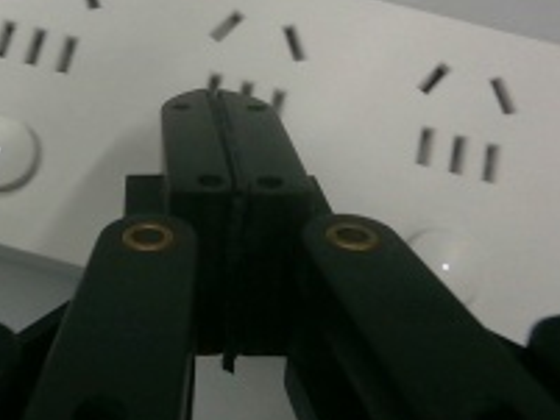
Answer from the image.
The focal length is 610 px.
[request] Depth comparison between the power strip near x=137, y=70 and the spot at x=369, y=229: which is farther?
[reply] I think the power strip near x=137, y=70.
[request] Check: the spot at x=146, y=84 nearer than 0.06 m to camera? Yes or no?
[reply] no
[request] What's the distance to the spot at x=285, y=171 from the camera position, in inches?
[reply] About 3.4 in.
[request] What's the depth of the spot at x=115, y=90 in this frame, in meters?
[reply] 0.113 m or so.
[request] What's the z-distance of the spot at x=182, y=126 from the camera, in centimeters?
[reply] I'd estimate 9.2 cm.
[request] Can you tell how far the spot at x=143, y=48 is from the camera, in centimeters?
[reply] Looks like 11.5 cm.
